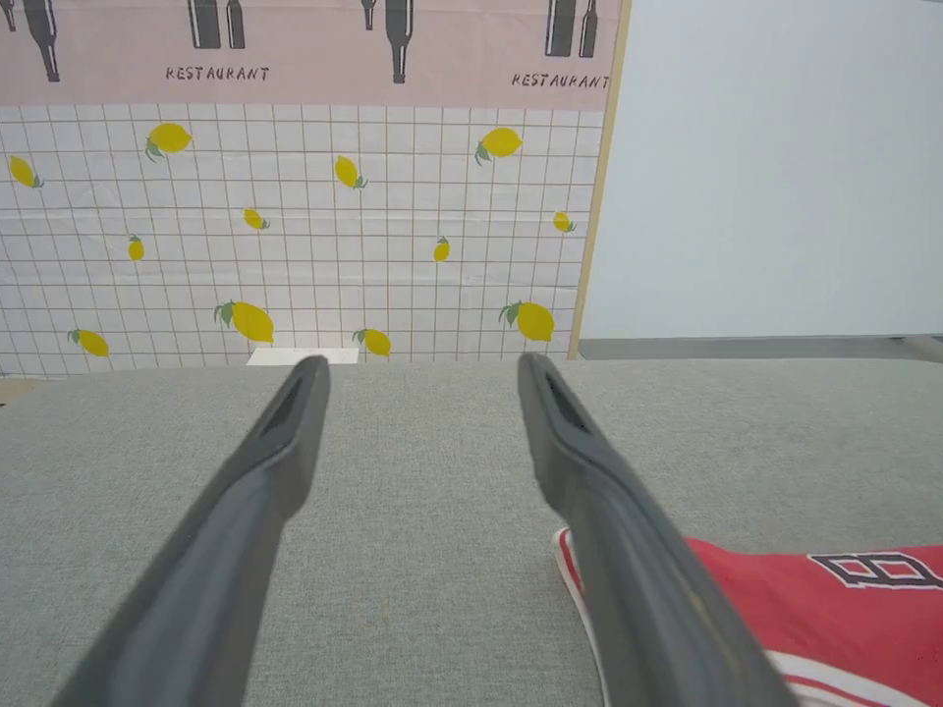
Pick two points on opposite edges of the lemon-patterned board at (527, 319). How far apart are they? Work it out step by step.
Actual size: about 12.1 cm
Opposite edges: (501, 311), (553, 328)
Apparent size = sqrt((553 - 501)^2 + (328 - 311)^2) = 55 px
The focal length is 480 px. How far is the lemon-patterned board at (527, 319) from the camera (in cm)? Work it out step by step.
Depth = focal length * actual size / apparent size = 480 * 12.1 / 55 = 105.6 cm
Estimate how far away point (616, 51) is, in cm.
80.8
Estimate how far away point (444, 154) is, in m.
0.873
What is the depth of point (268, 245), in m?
0.932
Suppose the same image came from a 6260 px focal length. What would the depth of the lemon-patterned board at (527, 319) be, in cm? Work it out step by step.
Depth = focal length * actual size / apparent size = 6260 * 12.1 / 55 = 1377.2 cm
